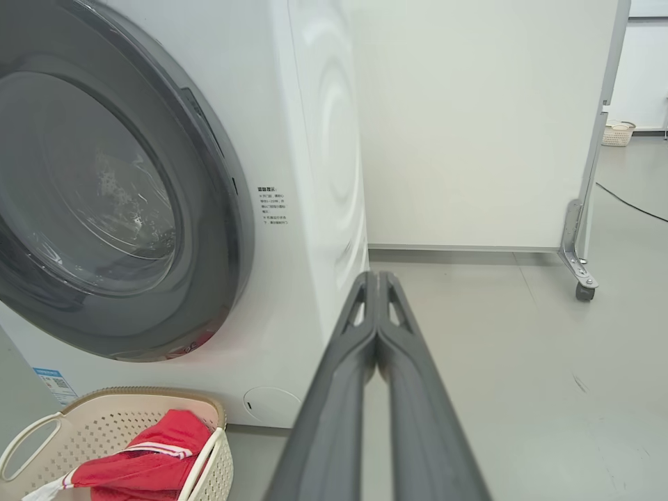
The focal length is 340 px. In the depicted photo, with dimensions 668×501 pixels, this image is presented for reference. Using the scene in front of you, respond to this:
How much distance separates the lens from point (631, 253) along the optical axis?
39.00 inches

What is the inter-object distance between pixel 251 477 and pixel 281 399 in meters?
0.14

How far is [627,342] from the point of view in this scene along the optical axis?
666 mm

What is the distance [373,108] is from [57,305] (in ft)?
2.51

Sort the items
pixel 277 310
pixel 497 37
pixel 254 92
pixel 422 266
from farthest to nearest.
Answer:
pixel 422 266 > pixel 497 37 > pixel 277 310 > pixel 254 92

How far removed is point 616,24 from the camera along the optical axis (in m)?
0.70

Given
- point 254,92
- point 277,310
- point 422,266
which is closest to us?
point 254,92

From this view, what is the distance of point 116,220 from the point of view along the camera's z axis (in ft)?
1.66

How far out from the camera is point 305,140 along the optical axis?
0.39m

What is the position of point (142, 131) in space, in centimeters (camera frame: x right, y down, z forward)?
(-19.1, -11.9, 36.6)

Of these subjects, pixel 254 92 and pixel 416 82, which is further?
pixel 416 82

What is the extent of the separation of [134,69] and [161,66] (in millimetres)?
25

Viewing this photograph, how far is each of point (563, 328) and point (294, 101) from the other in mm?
761

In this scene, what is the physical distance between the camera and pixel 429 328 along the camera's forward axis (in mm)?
800

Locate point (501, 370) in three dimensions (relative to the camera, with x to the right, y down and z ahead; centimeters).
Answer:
(34.2, 24.6, 65.4)

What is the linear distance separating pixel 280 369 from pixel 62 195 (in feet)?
1.30

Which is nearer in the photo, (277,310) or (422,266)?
(277,310)

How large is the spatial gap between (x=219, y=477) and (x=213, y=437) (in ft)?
0.24

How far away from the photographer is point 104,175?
47.3 centimetres

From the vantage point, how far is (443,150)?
885 mm

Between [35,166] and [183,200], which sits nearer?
[183,200]

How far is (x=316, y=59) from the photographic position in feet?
1.45

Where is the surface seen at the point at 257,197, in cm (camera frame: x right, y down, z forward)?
(-8.4, -5.7, 39.3)
